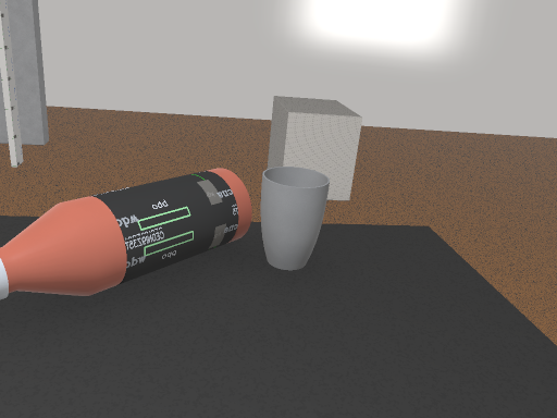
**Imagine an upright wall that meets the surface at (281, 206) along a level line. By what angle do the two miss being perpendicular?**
88°.

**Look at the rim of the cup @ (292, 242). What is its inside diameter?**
0.047 m.

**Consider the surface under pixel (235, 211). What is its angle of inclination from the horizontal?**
75°.

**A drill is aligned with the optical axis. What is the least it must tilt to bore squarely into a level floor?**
68°.

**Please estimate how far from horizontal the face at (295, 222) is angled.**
86°.

